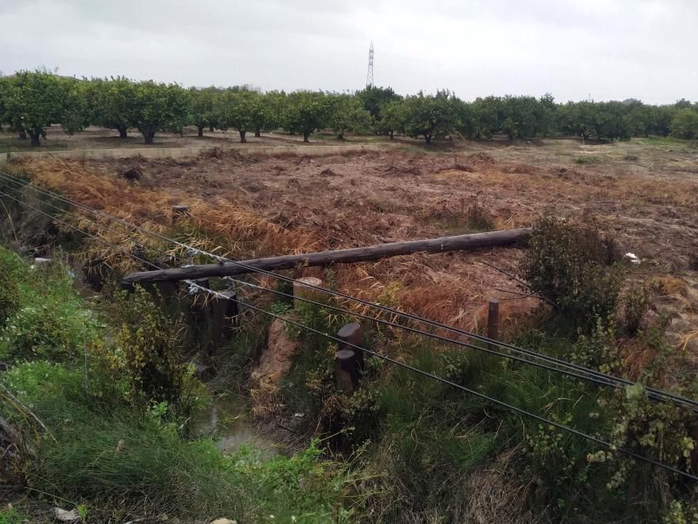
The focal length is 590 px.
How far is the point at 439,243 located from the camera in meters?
8.23

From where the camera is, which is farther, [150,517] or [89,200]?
[89,200]

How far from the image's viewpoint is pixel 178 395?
17.1 feet

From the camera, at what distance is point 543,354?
5100 mm

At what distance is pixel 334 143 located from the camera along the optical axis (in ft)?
83.0

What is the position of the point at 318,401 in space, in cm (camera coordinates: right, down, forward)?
(-30, 134, 569)

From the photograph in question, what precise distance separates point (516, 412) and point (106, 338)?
5228 millimetres

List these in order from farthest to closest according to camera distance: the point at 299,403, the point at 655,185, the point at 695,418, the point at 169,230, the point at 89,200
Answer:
1. the point at 655,185
2. the point at 89,200
3. the point at 169,230
4. the point at 299,403
5. the point at 695,418

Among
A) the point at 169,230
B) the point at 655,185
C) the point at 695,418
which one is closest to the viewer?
the point at 695,418

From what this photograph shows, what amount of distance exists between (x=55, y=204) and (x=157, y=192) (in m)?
2.00

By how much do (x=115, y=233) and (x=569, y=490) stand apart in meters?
8.10

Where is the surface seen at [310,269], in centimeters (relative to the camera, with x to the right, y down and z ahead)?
(-49, 9, 753)

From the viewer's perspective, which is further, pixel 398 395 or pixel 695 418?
pixel 398 395

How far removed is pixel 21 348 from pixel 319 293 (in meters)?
3.32

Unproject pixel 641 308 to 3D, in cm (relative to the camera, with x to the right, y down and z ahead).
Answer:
(274, 43, 564)

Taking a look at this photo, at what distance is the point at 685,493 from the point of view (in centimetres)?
377

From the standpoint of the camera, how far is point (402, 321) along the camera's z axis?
6175 mm

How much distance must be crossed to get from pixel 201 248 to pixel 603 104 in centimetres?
3588

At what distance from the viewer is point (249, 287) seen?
305 inches

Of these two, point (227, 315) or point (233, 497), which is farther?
point (227, 315)

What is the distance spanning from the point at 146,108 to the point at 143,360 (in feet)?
57.4

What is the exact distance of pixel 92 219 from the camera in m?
10.7

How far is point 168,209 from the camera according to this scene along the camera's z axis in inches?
416
